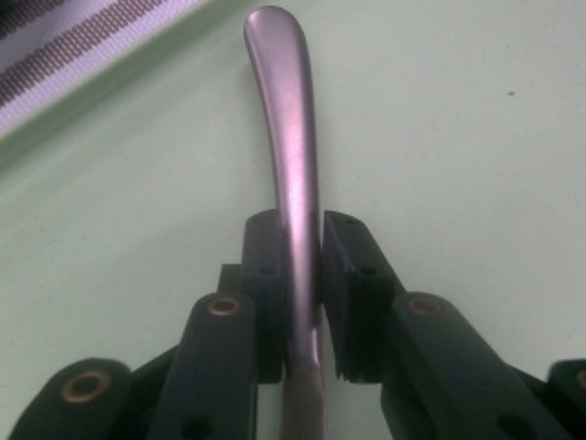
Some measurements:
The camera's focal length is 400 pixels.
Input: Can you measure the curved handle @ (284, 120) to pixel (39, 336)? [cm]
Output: 9 centimeters
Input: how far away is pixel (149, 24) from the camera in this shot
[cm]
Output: 14 centimeters
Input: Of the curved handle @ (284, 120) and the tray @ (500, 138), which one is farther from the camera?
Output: the tray
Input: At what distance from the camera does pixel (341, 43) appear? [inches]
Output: 6 inches
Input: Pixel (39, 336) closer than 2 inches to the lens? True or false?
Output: false
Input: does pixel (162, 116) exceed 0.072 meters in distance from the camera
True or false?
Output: true
